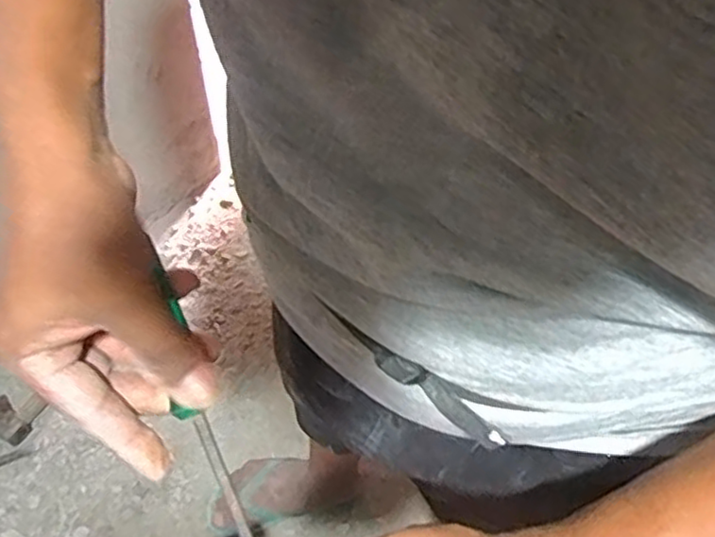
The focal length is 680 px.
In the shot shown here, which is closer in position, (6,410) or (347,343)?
(347,343)

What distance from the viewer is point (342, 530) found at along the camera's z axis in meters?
1.140

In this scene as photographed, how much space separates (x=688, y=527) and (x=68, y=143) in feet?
1.015

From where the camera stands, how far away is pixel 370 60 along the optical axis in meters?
0.211

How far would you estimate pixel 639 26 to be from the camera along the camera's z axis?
0.479ft

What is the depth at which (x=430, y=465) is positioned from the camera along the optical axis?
51.4 centimetres

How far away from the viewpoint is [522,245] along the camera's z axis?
224 mm

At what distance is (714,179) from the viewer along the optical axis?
15.4cm

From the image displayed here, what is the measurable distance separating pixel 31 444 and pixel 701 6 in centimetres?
131.6

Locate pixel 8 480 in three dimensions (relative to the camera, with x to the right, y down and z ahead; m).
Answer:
(-0.616, 0.374, 1.174)

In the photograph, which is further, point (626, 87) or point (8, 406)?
point (8, 406)

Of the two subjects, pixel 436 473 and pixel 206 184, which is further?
pixel 206 184

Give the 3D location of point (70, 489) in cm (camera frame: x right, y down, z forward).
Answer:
(-50.0, 38.4, 116.6)

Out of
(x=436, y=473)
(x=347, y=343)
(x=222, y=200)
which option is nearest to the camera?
(x=347, y=343)

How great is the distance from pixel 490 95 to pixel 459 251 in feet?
0.189

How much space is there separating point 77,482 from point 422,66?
3.885ft

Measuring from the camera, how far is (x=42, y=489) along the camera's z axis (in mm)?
1165

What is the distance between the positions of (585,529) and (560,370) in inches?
4.57

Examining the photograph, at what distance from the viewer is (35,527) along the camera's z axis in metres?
1.127

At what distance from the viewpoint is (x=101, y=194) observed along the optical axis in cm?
27.7

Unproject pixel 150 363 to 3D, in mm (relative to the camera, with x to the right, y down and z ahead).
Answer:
(-89, 41, 290)

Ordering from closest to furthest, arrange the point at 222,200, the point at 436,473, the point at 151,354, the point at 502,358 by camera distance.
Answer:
the point at 502,358, the point at 151,354, the point at 436,473, the point at 222,200

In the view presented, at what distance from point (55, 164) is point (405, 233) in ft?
0.483
